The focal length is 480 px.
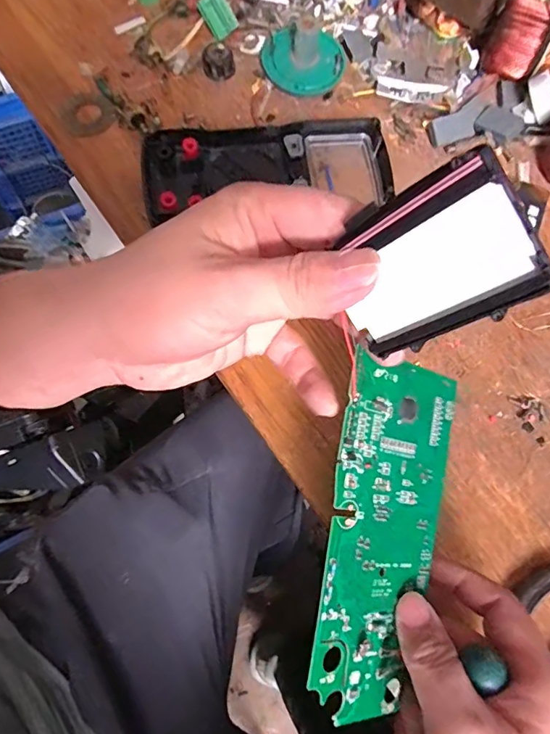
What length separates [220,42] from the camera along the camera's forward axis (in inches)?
16.42

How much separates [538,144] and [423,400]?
0.943ft

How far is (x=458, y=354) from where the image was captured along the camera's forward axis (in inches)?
13.10

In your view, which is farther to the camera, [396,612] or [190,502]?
[190,502]

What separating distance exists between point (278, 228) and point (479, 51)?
1.157 ft

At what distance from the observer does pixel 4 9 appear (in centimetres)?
45.6

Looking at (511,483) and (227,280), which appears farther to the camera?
(511,483)

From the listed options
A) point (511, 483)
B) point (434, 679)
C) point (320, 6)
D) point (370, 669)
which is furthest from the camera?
point (320, 6)

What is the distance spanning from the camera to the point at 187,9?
441 millimetres

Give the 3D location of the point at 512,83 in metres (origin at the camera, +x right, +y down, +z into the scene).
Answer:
(0.199, -0.236, 0.408)

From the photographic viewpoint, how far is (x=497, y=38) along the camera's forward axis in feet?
1.289

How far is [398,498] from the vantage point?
0.223m

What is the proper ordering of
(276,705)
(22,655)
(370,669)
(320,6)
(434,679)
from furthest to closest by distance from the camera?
(276,705) → (320,6) → (22,655) → (370,669) → (434,679)

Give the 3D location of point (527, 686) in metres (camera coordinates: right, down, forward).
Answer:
(0.103, 0.130, 0.183)

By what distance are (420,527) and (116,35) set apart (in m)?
0.462

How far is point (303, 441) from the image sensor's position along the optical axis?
0.310 metres

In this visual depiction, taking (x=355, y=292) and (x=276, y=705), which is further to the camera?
(x=276, y=705)

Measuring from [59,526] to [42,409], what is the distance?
229mm

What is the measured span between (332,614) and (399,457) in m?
0.077

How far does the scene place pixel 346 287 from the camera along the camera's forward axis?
0.165 metres

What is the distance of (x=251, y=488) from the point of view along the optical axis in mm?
473

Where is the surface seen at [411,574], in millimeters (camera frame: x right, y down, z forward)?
(67, 102, 226)

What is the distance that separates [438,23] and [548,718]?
1.599 feet
